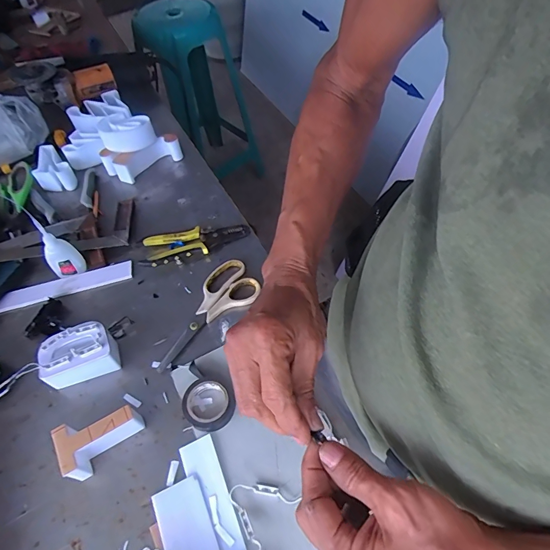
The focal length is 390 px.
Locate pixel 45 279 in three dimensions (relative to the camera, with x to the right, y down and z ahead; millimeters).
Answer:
(-351, 7, 598)

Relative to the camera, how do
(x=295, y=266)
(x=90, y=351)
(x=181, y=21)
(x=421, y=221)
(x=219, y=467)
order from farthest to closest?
(x=181, y=21), (x=90, y=351), (x=219, y=467), (x=295, y=266), (x=421, y=221)

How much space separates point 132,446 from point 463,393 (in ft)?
1.227

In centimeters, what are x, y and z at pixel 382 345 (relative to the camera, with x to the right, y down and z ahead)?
(7.8, 5.1, 28.4)

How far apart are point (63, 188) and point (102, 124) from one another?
13.5 centimetres

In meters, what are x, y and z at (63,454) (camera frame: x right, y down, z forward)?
(-0.222, 0.188, 0.409)

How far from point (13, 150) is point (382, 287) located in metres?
0.710

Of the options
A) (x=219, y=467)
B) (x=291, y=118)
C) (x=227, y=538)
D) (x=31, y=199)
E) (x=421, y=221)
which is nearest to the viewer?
(x=421, y=221)

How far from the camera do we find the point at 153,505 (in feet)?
1.348

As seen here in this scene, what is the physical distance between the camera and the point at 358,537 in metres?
0.240

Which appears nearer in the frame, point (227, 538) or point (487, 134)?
point (487, 134)

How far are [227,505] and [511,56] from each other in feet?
1.434

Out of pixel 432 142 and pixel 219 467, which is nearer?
pixel 432 142

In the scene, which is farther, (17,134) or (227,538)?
(17,134)

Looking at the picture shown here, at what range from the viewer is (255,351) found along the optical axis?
0.897 ft

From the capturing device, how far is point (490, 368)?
0.229m

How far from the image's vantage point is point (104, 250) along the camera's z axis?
60.4 centimetres

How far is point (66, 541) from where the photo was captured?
1.322ft

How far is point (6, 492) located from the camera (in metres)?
0.430

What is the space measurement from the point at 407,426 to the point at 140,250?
1.570 ft

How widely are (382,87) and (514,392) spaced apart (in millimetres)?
307

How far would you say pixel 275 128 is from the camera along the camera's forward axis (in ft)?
6.168

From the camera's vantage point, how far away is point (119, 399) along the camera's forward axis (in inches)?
19.20
